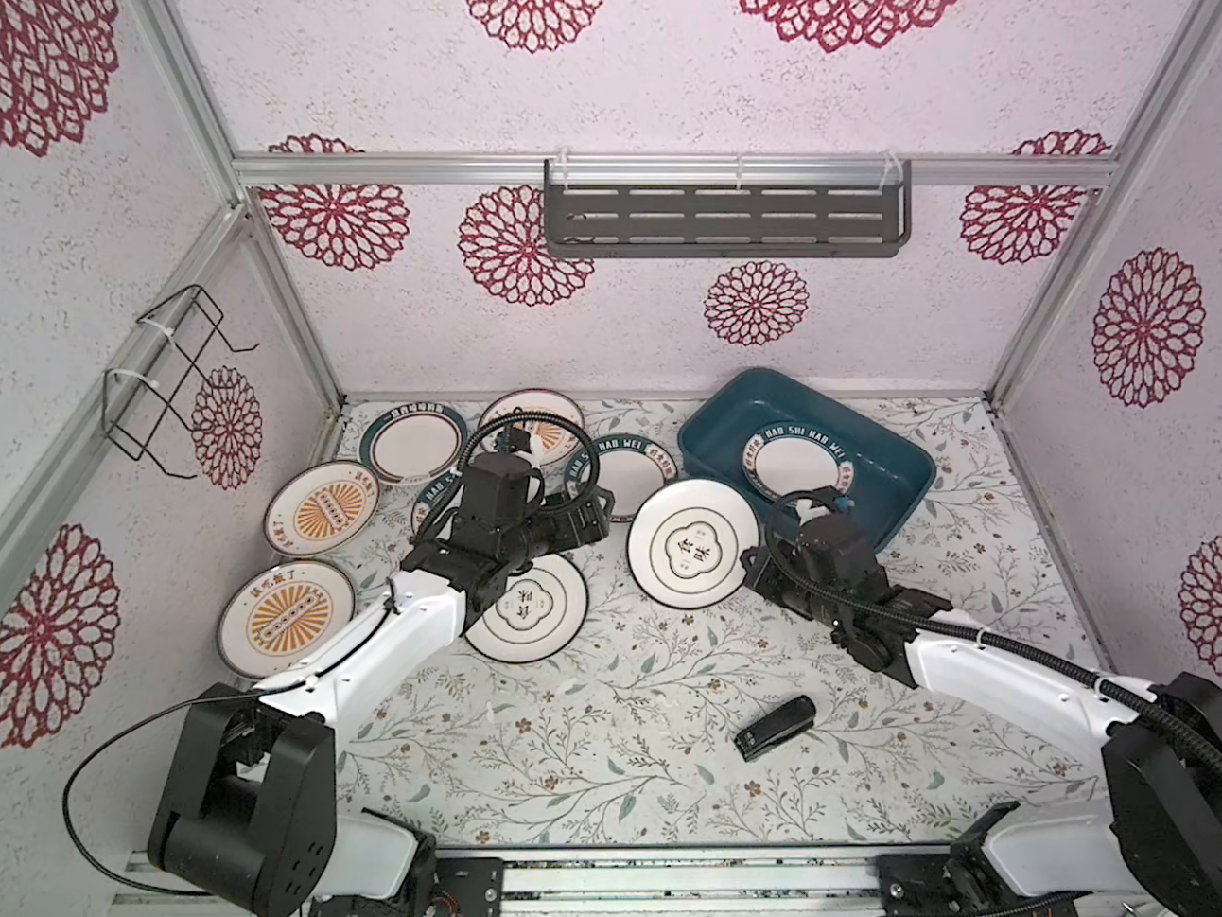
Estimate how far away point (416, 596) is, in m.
0.58
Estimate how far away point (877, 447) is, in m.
1.12
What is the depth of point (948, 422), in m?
1.22
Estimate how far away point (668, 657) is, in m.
0.94
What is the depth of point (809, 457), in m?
1.15
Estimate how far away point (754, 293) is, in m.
1.15
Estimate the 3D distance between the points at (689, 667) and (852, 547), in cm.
35.2
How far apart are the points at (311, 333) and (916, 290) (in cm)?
99.2
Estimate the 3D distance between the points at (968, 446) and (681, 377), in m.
0.50
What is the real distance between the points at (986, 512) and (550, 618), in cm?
68.5
